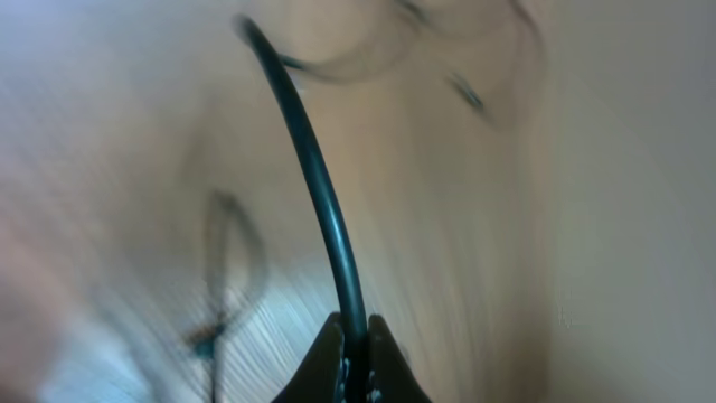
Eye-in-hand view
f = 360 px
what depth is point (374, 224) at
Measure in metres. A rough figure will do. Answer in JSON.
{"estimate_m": 0.48}

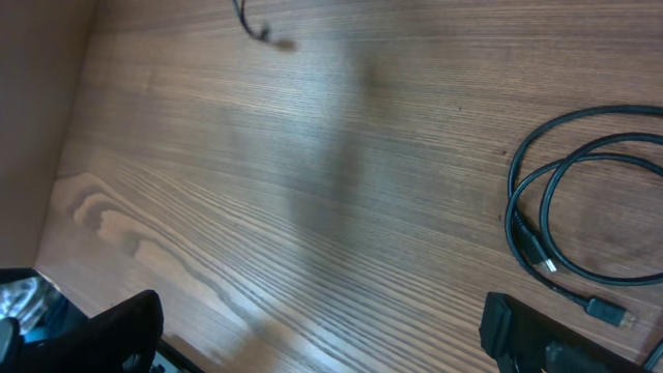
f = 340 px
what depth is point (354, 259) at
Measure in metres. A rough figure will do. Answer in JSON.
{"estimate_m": 0.36}

